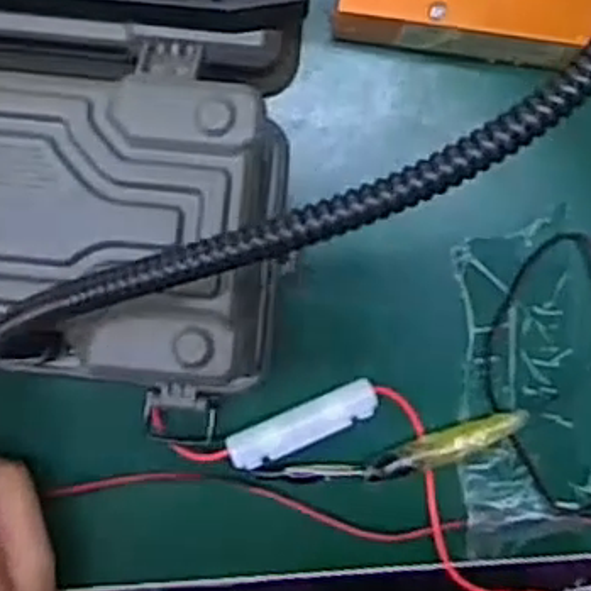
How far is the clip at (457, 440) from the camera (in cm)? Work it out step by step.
Edge pixels: (369, 471), (525, 422)
Actual size ≈ 6.0 cm
Size in pixels = sqrt((525 - 369)^2 + (471 - 422)^2) = 164 px
Focal length ≈ 980 px
Distance from the camera = focal length * actual size / size in pixels = 980 * 6.0 / 164 = 35.9 cm
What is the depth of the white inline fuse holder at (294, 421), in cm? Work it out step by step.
Edge pixels: (228, 459), (376, 393)
Actual size ≈ 5.8 cm
Size in pixels = sqrt((376 - 228)^2 + (459 - 393)^2) = 162 px
Distance from the camera = focal length * actual size / size in pixels = 980 * 5.8 / 162 = 35.1 cm
